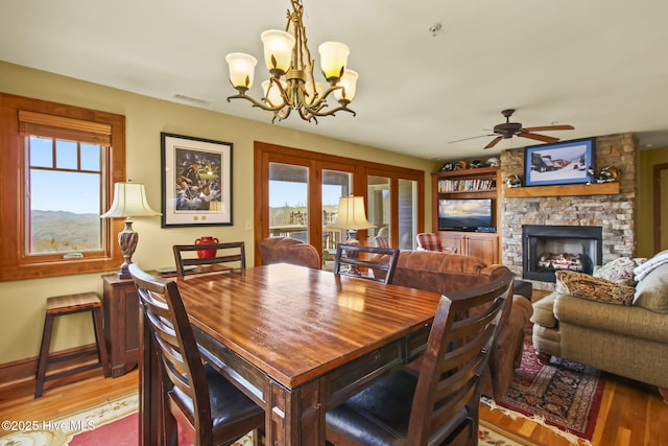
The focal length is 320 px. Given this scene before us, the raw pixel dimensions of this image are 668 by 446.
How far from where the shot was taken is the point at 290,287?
65.1 inches

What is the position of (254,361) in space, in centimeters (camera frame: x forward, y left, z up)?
(85, 21, -37)

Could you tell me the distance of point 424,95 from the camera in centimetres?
309

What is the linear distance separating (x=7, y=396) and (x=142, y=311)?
1.82 metres

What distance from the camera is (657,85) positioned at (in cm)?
284

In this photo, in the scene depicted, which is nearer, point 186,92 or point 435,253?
point 435,253

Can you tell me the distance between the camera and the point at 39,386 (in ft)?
7.39

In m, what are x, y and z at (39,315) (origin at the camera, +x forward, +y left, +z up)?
(2.50, 2.32, -0.73)

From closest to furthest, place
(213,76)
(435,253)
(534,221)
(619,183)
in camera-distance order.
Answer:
(435,253) → (213,76) → (619,183) → (534,221)

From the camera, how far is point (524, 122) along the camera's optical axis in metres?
4.00

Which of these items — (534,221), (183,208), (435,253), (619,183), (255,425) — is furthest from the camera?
(534,221)

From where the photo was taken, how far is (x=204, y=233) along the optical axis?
3438mm

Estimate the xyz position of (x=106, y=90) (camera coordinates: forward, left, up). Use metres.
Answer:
(2.79, 1.99, 1.16)

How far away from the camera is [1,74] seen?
2346mm

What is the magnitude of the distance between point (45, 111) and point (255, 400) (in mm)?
2938

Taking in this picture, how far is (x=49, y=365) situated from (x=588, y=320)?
4074mm

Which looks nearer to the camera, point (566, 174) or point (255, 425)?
point (255, 425)

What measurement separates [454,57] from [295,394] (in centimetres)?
246

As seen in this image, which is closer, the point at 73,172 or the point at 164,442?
the point at 164,442

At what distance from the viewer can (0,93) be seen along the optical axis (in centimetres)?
233

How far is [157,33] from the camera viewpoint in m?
2.01

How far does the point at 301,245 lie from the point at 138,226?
5.02 ft

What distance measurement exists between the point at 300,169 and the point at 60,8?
9.50 feet
